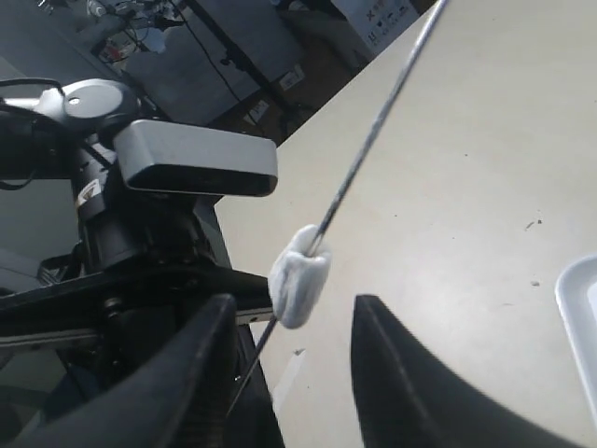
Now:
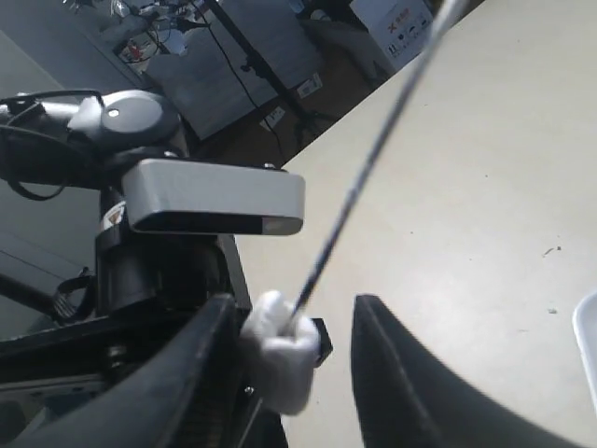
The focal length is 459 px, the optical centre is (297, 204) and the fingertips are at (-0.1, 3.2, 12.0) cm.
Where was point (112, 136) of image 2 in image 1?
[77, 121]
